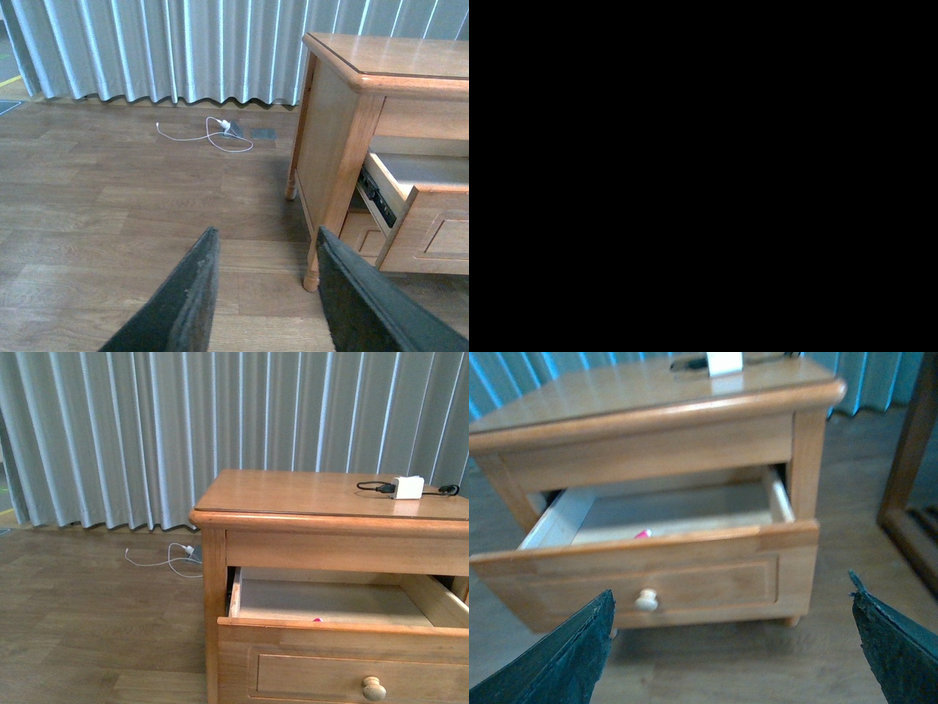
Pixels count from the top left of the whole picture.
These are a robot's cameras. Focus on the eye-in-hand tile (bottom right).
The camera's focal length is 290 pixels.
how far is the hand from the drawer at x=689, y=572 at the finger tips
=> 22.0 cm
